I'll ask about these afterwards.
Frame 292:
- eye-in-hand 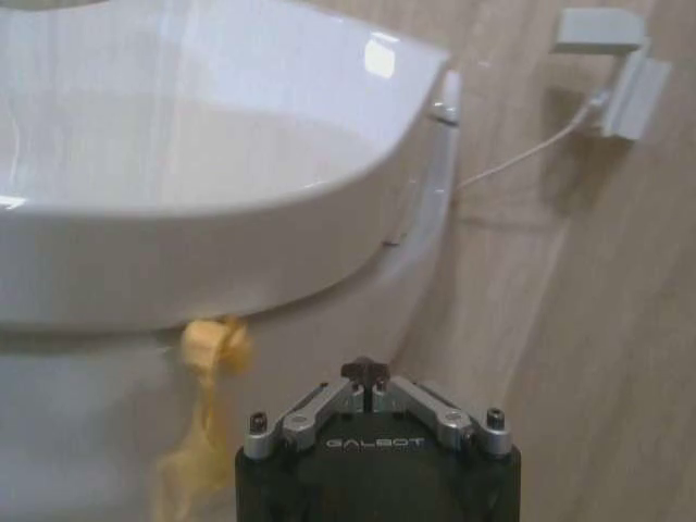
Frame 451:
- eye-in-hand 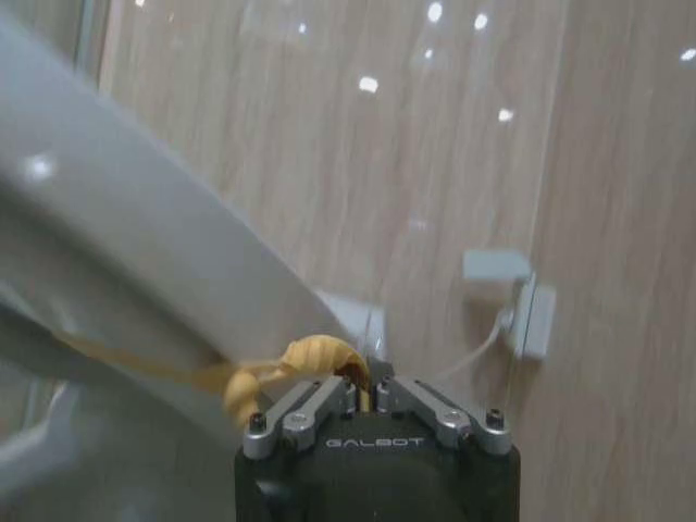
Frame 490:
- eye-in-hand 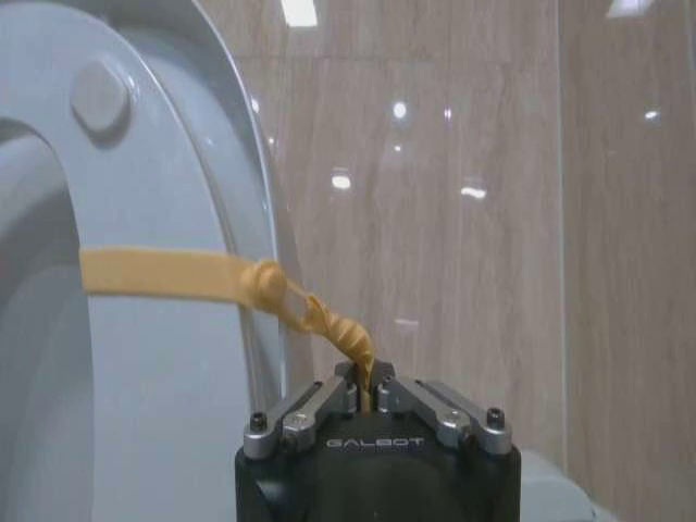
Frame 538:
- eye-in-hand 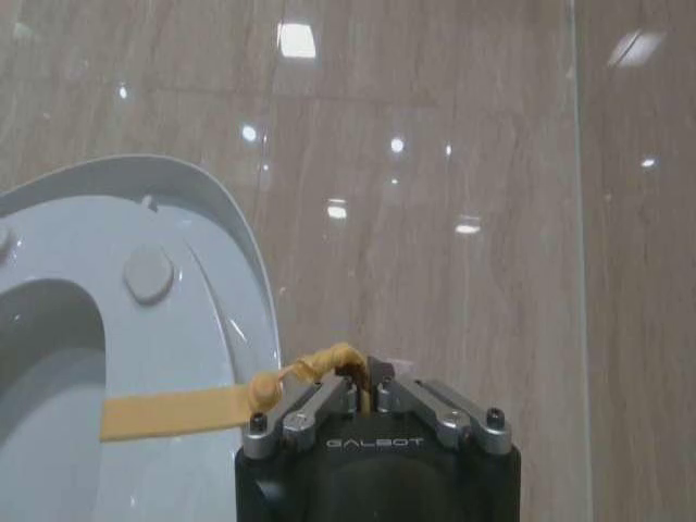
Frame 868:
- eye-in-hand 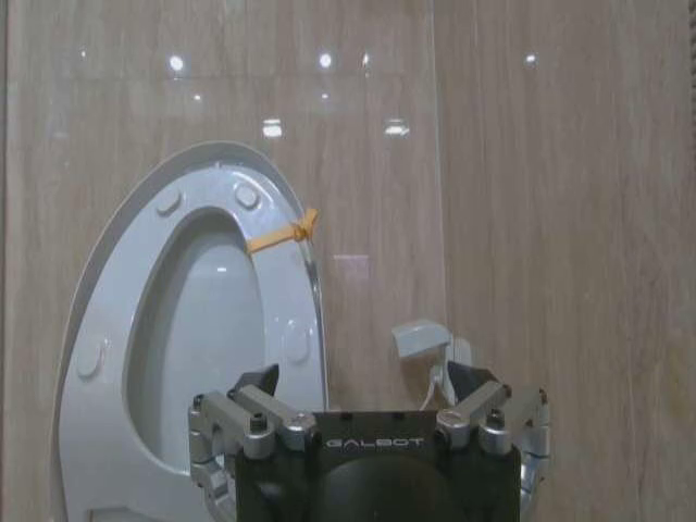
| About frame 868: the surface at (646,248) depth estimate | 30 cm |
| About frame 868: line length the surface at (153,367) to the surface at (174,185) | 23 cm |
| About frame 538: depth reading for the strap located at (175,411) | 20 cm |
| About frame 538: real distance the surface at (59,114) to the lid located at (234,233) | 57 cm |
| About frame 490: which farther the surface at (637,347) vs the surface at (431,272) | The surface at (431,272) |
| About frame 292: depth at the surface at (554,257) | 63 cm |
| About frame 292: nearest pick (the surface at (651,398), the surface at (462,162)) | The surface at (651,398) |
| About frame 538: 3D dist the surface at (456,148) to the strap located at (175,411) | 47 cm |
